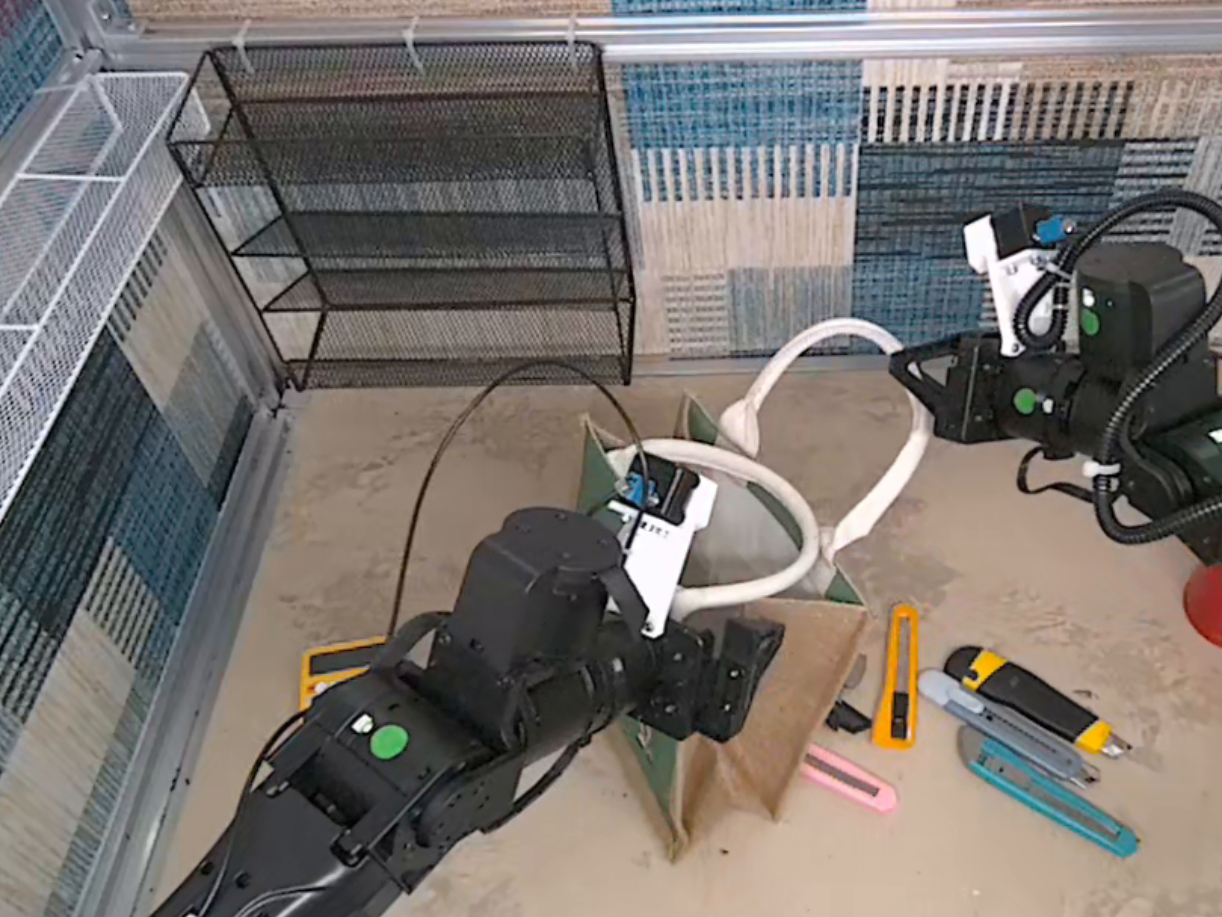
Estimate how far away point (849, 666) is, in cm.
79.1
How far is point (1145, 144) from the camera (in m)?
1.08
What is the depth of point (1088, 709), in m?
0.97
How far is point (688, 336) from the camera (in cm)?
124.4
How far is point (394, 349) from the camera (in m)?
1.25
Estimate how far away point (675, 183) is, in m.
1.10
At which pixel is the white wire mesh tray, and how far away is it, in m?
(121, 141), 0.937 m
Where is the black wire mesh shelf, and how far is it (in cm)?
(388, 212), 111.4 cm
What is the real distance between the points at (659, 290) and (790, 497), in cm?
45.0
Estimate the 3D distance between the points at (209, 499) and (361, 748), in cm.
79.2
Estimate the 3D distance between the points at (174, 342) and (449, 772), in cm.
79.9
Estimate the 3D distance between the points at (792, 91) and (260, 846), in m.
0.78
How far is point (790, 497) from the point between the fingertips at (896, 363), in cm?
12.0
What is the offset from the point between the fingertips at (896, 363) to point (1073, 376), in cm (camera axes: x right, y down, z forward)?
9.2, 2.0, -11.8
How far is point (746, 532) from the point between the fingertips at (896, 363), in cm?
17.5
